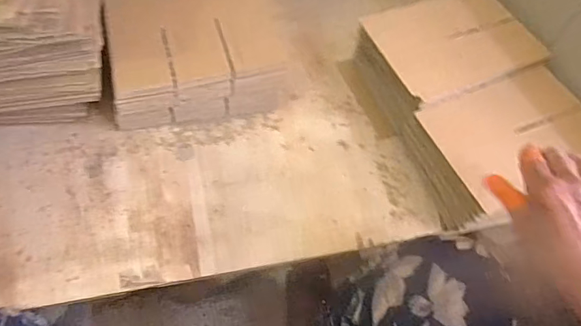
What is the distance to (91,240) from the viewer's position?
51.2cm

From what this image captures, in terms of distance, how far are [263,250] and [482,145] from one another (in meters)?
0.296

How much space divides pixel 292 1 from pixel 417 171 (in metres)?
0.350

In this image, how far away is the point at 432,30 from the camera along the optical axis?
2.065ft

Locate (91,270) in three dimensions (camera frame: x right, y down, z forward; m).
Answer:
(-0.241, 0.130, 0.495)

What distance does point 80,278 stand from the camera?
0.490 metres

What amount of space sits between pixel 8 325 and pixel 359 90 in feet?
1.782

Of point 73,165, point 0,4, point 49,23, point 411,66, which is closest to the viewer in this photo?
point 0,4

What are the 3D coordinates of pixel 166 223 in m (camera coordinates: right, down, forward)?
(-0.158, 0.077, 0.534)

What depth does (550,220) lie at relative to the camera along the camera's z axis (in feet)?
1.305

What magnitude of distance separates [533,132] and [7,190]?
66.3 cm

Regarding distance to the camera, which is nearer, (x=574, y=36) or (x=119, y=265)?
(x=119, y=265)

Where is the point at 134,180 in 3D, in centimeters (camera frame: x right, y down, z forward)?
(-20.8, 2.3, 55.6)

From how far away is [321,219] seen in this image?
1.832 ft

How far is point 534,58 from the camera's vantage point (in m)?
0.622

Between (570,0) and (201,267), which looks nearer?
(201,267)

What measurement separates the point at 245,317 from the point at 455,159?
1.572ft

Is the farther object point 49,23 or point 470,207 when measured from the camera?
point 470,207

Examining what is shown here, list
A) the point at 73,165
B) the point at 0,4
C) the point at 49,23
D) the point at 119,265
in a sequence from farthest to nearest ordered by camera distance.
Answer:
the point at 73,165 > the point at 119,265 > the point at 49,23 > the point at 0,4

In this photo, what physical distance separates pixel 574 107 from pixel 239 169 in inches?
16.38

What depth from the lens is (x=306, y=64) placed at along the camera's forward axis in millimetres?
689

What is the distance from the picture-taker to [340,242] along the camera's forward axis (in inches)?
21.73

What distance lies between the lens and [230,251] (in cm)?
52.3
